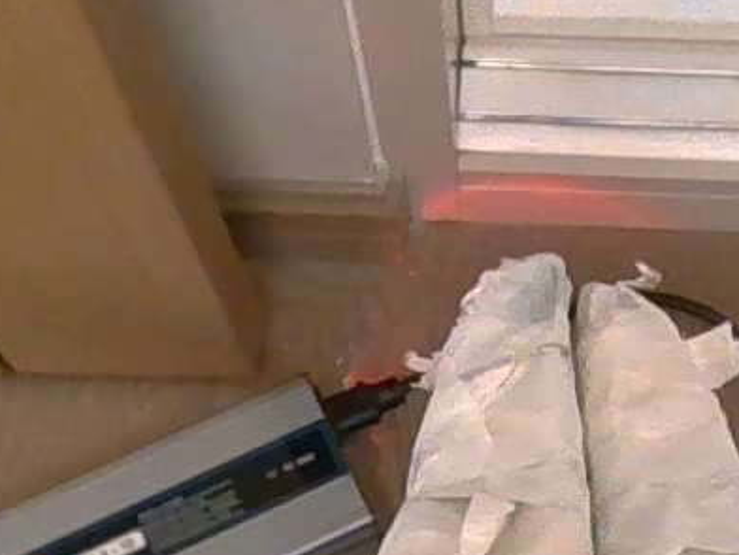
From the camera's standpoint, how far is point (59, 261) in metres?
0.67

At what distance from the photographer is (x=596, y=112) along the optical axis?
80.5 cm

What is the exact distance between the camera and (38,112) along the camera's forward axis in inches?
21.67

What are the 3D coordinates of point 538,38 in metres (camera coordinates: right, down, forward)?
(0.114, -0.160, 0.835)

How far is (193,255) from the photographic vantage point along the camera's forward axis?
25.94 inches

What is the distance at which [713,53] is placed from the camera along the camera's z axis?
817 mm

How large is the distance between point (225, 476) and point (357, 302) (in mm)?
166

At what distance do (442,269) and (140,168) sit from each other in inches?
11.89

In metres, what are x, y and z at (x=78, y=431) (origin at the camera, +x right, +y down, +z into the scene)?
(-0.191, 0.101, 0.815)

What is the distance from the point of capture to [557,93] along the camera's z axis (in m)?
0.81

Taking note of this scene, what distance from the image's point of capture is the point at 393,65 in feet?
2.34

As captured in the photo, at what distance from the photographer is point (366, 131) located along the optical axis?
2.509ft

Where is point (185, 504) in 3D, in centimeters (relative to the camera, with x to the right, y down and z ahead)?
(-10.8, 13.4, 72.6)

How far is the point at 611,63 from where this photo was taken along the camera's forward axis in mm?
822

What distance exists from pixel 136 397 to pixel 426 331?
0.20 metres
